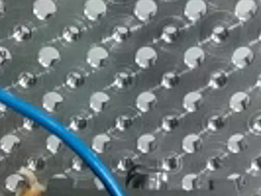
1. What's the distance to the surface at x=146, y=141 from the camera position?
about 0.256 m
2. What's the distance to the surface at x=250, y=97 from the camera position?
about 0.248 m
3. What's the distance to the surface at x=51, y=14 from the camera position?
about 0.234 m
4. What's the distance to the surface at x=244, y=98 from the camera position?
about 0.249 m
5. What's the distance to the surface at x=79, y=79 from the camera position?
about 0.243 m
6. What's the distance to the surface at x=73, y=24 from the camera position?
about 0.235 m
7. distance from camera to the surface at x=26, y=169?
about 0.257 m
